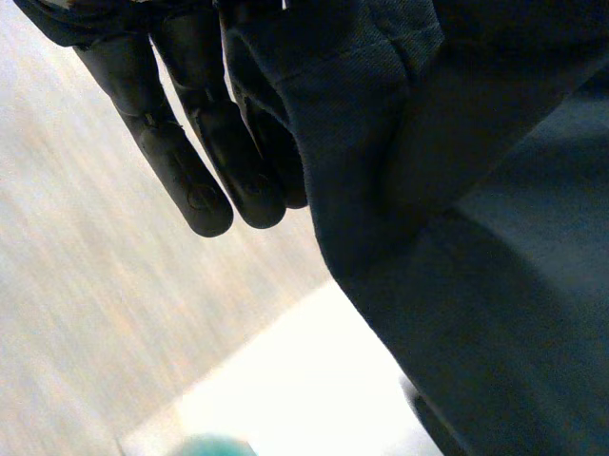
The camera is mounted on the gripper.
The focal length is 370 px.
| greater camera distance (the spot at pixel (157, 190), the spot at pixel (372, 343)) | the spot at pixel (157, 190) |
| the spot at pixel (96, 133) depth (from camera) | 47 centimetres |
| viewer distance to the spot at pixel (408, 415) | 30 centimetres |
| distance the spot at pixel (157, 190) to the spot at pixel (96, 133) | 10 centimetres |
